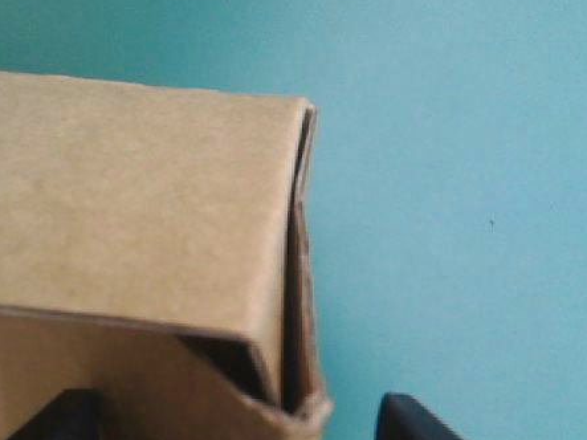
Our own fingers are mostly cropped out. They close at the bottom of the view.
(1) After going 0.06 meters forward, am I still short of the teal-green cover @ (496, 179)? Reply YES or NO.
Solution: YES.
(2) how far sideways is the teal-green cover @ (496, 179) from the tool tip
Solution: About 10.1 centimeters right.
